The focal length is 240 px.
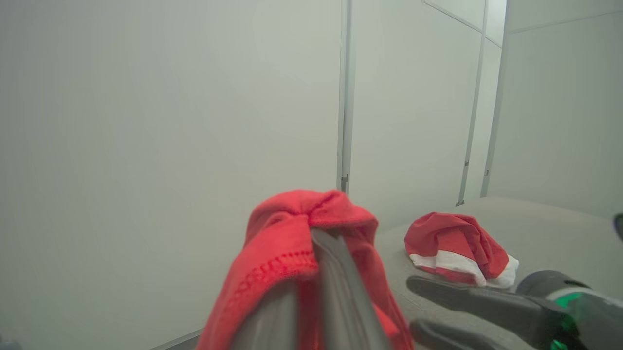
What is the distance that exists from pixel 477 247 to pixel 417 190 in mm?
876

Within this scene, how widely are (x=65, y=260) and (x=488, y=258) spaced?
0.919 metres

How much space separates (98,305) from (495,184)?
6.018 ft

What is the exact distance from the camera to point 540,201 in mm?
1222

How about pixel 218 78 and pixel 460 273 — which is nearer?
pixel 460 273

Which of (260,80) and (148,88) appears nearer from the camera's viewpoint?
(148,88)

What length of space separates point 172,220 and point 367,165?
0.769 meters

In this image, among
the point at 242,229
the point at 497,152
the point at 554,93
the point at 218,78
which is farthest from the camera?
the point at 497,152

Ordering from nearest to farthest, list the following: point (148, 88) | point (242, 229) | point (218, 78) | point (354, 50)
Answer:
point (148, 88) → point (218, 78) → point (242, 229) → point (354, 50)

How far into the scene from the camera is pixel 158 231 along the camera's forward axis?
24.06 inches

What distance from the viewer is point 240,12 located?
615mm

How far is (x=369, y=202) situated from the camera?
110.0 centimetres

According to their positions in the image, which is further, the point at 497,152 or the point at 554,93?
the point at 497,152

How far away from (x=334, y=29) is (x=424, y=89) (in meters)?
0.601

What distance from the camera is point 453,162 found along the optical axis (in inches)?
59.55

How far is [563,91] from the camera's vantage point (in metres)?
1.068

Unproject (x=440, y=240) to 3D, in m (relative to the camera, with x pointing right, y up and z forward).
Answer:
(0.281, -0.119, 0.515)

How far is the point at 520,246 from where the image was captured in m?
0.643

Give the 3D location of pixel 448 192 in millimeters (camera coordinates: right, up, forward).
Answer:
(903, -43, 1558)

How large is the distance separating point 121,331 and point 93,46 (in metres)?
0.695

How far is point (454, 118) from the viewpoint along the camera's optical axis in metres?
1.397

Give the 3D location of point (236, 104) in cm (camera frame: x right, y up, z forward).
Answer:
(-21.3, 23.0, 66.4)

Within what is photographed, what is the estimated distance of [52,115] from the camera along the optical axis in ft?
1.476
